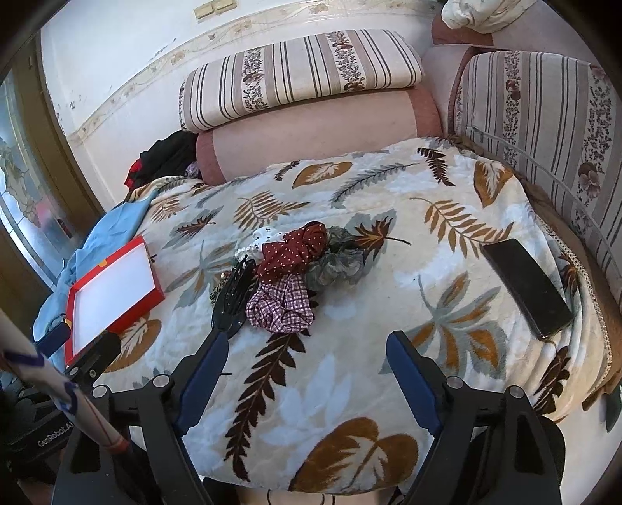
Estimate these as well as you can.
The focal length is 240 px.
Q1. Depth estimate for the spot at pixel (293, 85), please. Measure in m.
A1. Roughly 0.497 metres from the viewpoint.

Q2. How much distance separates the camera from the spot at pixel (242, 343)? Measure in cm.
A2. Its depth is about 26.2 centimetres.

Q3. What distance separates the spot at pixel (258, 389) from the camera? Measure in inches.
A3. The camera is 8.6 inches from the spot at pixel (258, 389).

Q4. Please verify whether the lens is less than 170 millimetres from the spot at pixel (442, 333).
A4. Nope

